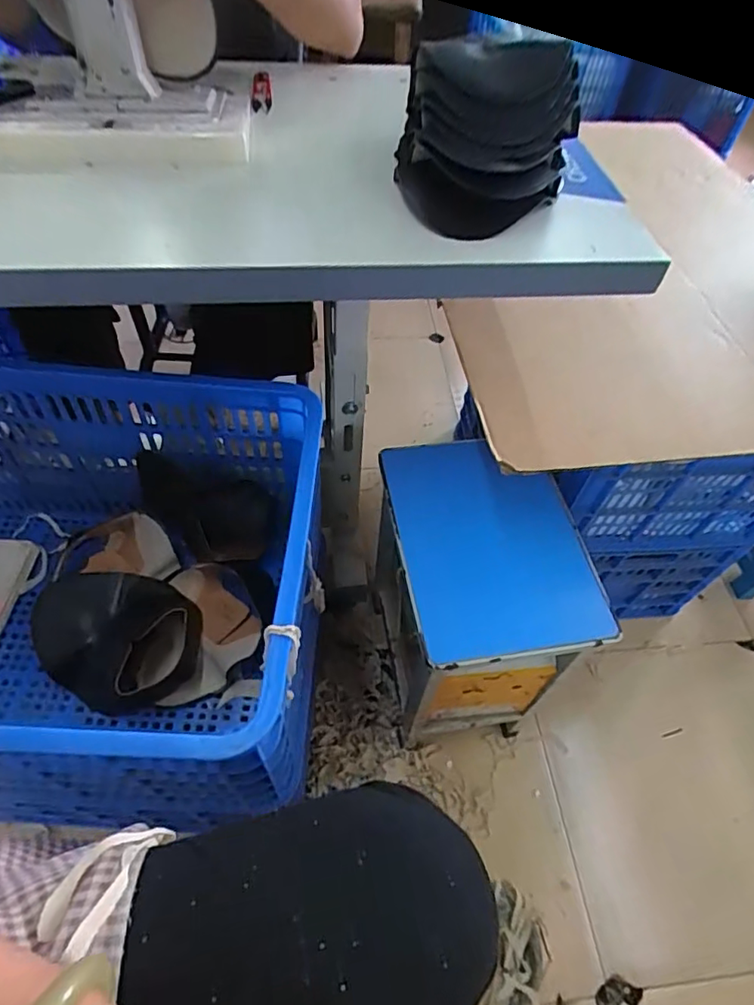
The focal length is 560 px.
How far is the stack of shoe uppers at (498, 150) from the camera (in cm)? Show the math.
Opposite edges: (481, 35), (481, 240)
Real size ≈ 20.5 cm
Apparent size = 240 - 35 = 205 px
Distance from the camera = focal length · real size / apparent size = 560 · 20.5 / 205 = 56.0 cm
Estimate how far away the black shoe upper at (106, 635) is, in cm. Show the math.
Opposite edges: (30, 637), (202, 637)
Real size ≈ 22.3 cm
Apparent size = 202 - 30 = 172 px
Distance from the camera = focal length · real size / apparent size = 560 · 22.3 / 172 = 72.6 cm
